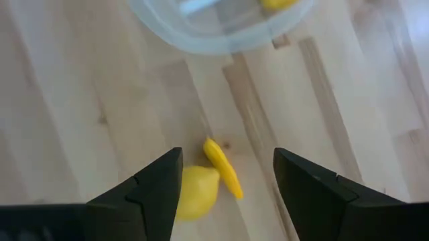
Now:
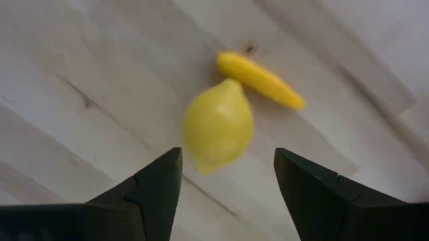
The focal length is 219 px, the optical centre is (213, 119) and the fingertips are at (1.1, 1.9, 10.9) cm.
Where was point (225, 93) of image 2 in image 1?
[208, 175]
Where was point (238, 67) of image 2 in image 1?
[216, 156]
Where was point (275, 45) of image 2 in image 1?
[242, 151]
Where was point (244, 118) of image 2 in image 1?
[212, 195]
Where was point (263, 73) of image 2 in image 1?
[228, 167]
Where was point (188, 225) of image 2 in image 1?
out of view
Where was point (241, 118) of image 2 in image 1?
[211, 194]
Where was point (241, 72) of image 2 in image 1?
[217, 160]
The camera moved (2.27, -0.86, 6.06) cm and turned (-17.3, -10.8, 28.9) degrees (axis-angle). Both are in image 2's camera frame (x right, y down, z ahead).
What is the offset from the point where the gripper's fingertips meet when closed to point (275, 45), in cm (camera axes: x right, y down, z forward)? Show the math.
Same point in image 1: (242, 151)
Lens distortion: small, but the shift is too small to rely on once the turn is undone
Estimated depth ≈ 14.0 cm
Right of the camera = (x - centre x) × depth / focal length = (275 - 213) × 14.0 / 219 = 4.0 cm
Down from the camera = (y - centre y) × depth / focal length = (45 - 119) × 14.0 / 219 = -4.7 cm
From the fingertips = (right, down, depth) - fingertips = (4.0, -4.7, 14.0) - (1.1, 1.9, 10.9) = (2.9, -6.6, 3.1) cm
Between the fingers? no
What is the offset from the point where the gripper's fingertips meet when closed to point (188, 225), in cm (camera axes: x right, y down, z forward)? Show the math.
Same point in image 1: out of view, so can't triangulate
Estimated depth ≈ 18.9 cm
Right of the camera ≈ -2.2 cm
Down from the camera ≈ 9.3 cm
From the fingertips = (right, down, depth) - fingertips = (-2.2, 9.3, 18.9) - (1.1, 1.9, 10.9) = (-3.3, 7.4, 8.0) cm
Between the fingers? no
